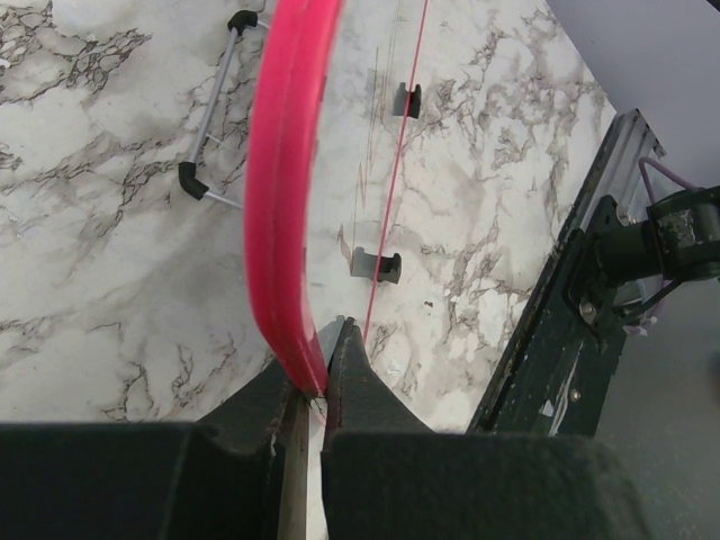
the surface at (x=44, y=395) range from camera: 23.8cm
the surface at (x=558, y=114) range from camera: 62.5cm
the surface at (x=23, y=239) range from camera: 24.9cm
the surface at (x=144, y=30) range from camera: 31.8cm
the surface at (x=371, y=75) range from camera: 43.1cm
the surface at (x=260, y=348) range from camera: 31.2cm
